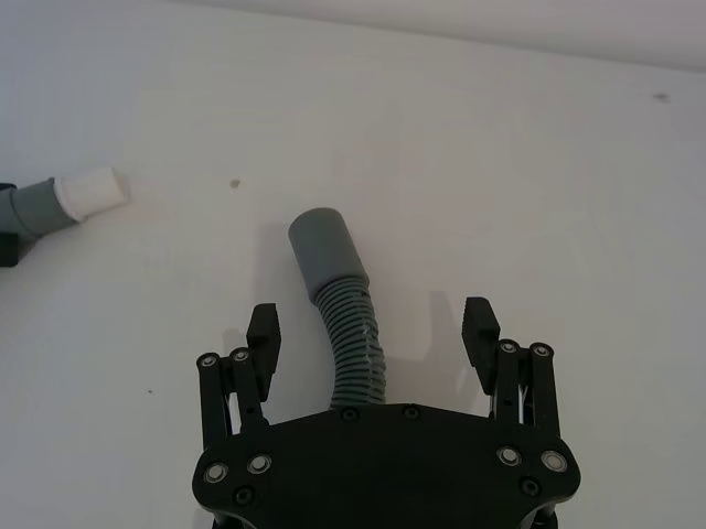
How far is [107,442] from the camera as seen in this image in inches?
6.99

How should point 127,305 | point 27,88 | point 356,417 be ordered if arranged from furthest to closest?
point 27,88 > point 127,305 > point 356,417

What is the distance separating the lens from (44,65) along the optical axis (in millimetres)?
293

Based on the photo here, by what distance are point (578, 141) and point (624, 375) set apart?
14.5cm

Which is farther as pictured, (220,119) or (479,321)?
(220,119)

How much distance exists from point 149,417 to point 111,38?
27.6 centimetres

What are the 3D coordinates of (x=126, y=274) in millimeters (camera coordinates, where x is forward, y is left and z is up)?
(222, 118, -5)

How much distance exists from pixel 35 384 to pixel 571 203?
0.910 feet

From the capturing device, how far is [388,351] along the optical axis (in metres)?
0.19

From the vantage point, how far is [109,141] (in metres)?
0.26

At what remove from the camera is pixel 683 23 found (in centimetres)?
27.6

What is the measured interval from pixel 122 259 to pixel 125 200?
0.113ft

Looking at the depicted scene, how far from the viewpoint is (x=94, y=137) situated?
0.26m

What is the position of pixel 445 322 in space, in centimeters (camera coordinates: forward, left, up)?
(19.9, -4.1, -2.7)

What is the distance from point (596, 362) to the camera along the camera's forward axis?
0.601 ft

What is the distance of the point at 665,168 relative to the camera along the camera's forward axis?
244 millimetres

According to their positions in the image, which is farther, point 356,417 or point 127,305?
point 127,305

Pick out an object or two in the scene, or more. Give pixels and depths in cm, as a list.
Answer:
- tabletop [496,166]: 25.1 cm
